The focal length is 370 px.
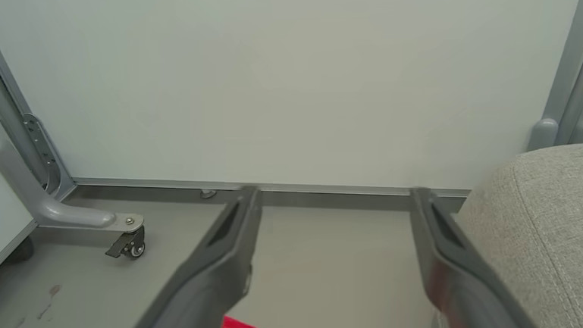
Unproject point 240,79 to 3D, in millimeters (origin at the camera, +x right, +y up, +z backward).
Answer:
(-85, 144, -644)

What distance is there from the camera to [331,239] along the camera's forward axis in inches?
28.65

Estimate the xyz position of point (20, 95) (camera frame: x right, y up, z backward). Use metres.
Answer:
(-0.519, 0.132, -0.740)

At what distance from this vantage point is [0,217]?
66.6cm

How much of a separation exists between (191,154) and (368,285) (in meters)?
0.42

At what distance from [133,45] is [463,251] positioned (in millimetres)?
673

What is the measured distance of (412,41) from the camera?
558 mm

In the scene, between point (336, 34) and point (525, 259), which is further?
point (336, 34)

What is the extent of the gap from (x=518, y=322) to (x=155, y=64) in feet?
2.24

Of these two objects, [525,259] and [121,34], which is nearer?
[525,259]

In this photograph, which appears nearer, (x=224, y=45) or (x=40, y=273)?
(x=224, y=45)

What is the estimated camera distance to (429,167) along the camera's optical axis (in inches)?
26.80

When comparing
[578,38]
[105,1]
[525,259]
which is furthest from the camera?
[105,1]

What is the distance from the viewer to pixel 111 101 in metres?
0.72

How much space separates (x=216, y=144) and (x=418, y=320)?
0.48 metres

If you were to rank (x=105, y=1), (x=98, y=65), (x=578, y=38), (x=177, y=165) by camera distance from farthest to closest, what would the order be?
(x=177, y=165) → (x=98, y=65) → (x=105, y=1) → (x=578, y=38)

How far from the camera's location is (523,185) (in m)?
0.33

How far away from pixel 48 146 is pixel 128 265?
30.5 cm

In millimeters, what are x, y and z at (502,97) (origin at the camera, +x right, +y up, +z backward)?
(346, 109, -582)

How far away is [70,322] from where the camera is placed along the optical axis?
64.2 cm

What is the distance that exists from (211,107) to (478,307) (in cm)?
65.7

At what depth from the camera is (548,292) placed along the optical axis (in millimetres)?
245

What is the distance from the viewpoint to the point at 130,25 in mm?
621
